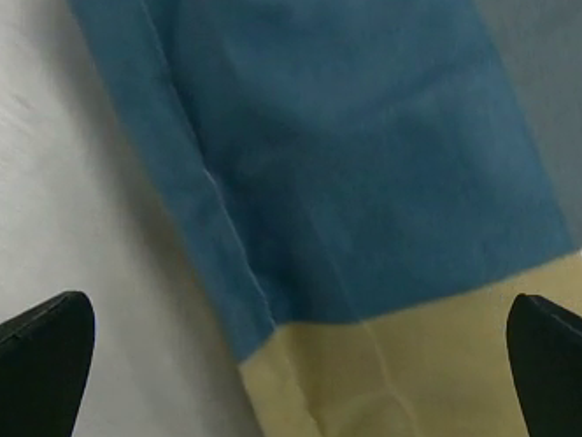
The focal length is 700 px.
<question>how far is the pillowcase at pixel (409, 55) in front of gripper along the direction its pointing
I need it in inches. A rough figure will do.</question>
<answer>3 inches</answer>
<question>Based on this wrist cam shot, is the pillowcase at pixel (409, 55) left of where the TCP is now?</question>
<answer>no</answer>
